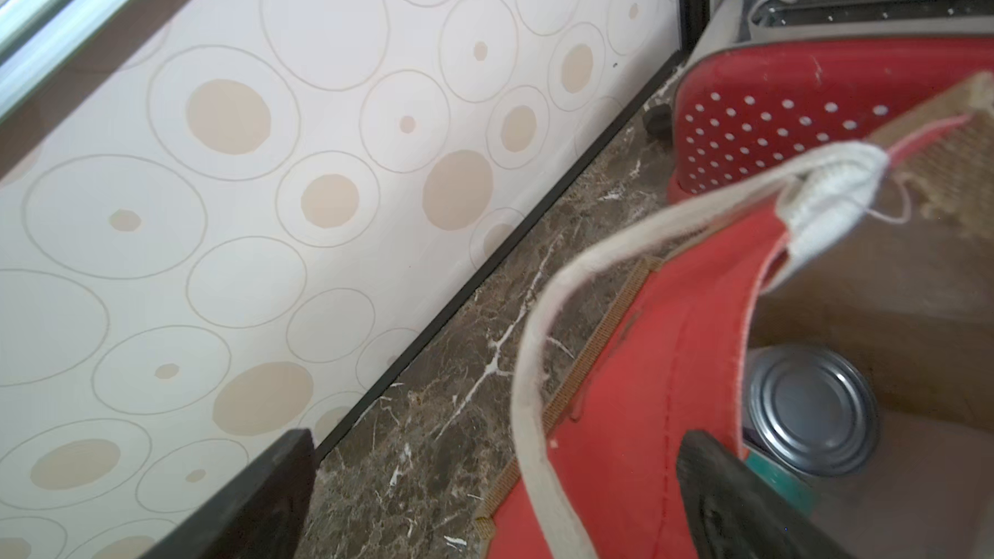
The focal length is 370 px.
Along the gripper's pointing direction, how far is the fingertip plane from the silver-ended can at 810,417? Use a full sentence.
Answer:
In the pointing direction, the distance still to close between the jaws and the silver-ended can at 810,417 is 10.4 cm.
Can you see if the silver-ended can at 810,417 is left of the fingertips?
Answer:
nope
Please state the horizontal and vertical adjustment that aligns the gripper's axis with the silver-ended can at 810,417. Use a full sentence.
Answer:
Aligning the claw with the silver-ended can at 810,417 in the gripper's frame takes 20.4 cm right and 11.9 cm down.
